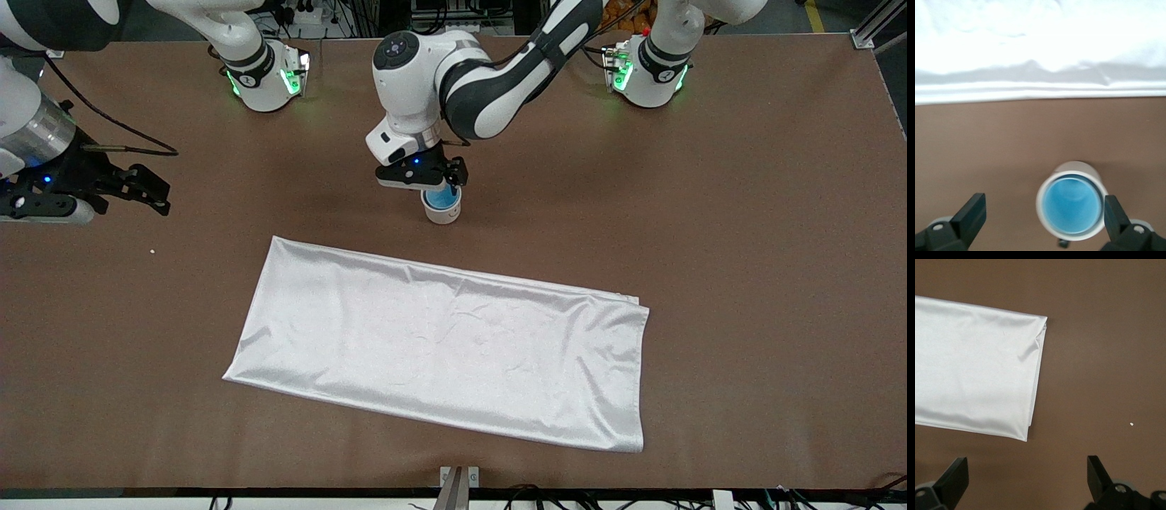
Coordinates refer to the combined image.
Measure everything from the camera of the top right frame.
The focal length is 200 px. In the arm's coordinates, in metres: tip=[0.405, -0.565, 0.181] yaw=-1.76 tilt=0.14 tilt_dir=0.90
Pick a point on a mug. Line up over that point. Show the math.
Mug: pixel (1070, 168)
Spot straight below the gripper: (1060, 173)
Gap right in the picture ≈ 0.011 m
Gap up in the picture ≈ 0.001 m
Picture right, in the arm's axes = (cos(yaw), sin(yaw)) = (cos(-1.76), sin(-1.76)) = (-0.188, -0.982)
Picture up, in the arm's axes = (-sin(yaw), cos(yaw)) = (0.982, -0.188)
Move = gap right × picture right + gap up × picture up = 0.011 × (-0.188, -0.982) + 0.001 × (0.982, -0.188) = (-0.001, -0.011) m
Target = tip + move = (0.405, -0.565) + (-0.001, -0.011) = (0.404, -0.576) m
Distance to move = √((-0.001)² + (-0.011)²) = 0.011 m
Lined up before moving (within 0.02 m)? 0.011 < 0.02, so yes
